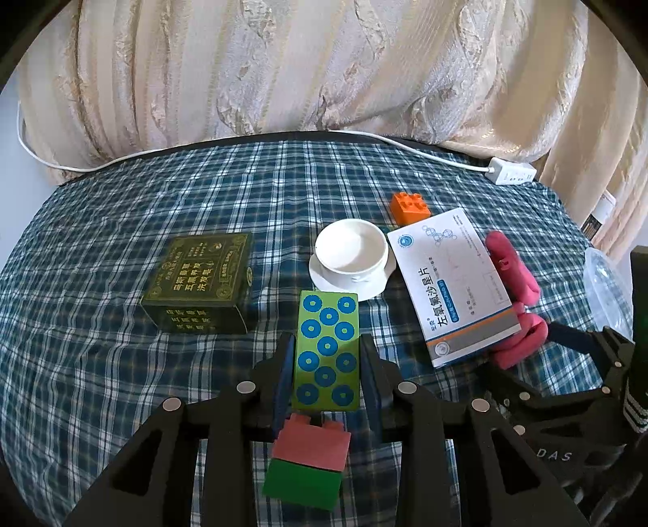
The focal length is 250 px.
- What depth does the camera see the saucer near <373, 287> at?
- Approximately 169 mm.
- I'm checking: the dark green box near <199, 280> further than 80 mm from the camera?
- Yes.
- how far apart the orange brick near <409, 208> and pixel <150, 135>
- Approximately 466 mm.
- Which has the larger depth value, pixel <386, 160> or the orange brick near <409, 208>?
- Pixel <386, 160>.
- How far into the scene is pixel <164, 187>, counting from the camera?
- Approximately 262 mm.
